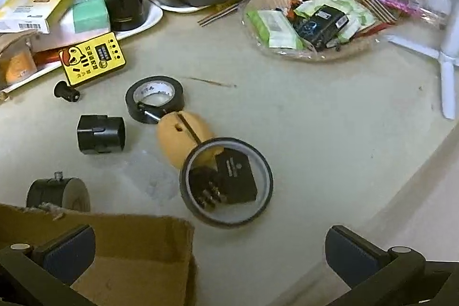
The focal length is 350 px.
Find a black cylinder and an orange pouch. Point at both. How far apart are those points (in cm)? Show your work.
Black cylinder: at (101, 135), depth ≈ 36.3 cm
Orange pouch: at (179, 136), depth ≈ 34.9 cm
Offset across the image ≈ 8.5 cm
Depth offset = 36.3 − 34.9 = 1.4 cm
Straight-line distance = √(offset across the image² + depth offset²) = √(8.5² + 1.4²) = 8.6 cm
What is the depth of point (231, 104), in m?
0.44
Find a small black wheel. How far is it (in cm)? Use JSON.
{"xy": [59, 195], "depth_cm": 27.9}
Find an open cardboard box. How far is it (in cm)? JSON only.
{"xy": [132, 259], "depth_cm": 28.9}
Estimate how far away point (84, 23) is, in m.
0.51
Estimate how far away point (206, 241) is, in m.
0.31
